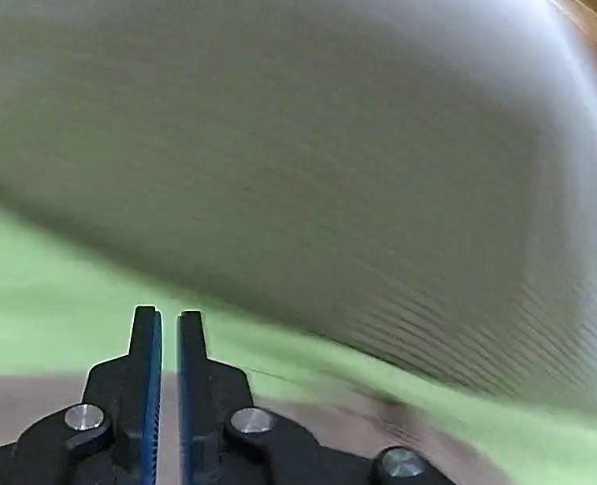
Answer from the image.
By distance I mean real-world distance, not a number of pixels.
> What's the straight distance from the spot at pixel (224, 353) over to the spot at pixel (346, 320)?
14.8 cm
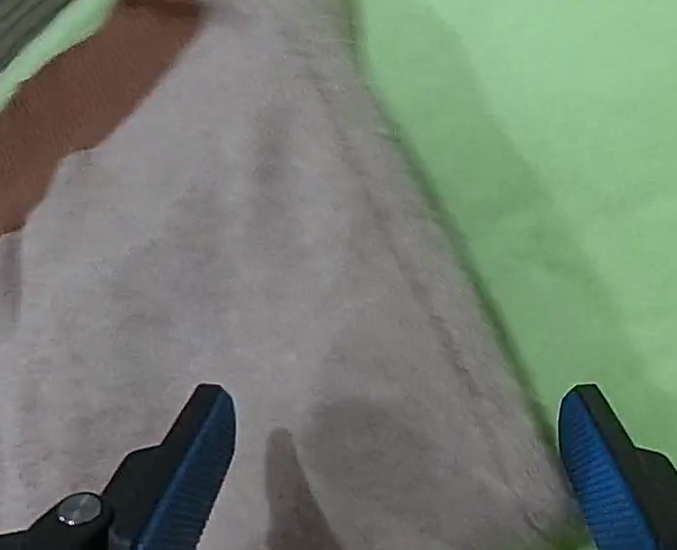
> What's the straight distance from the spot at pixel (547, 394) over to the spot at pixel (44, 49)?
34.0 cm
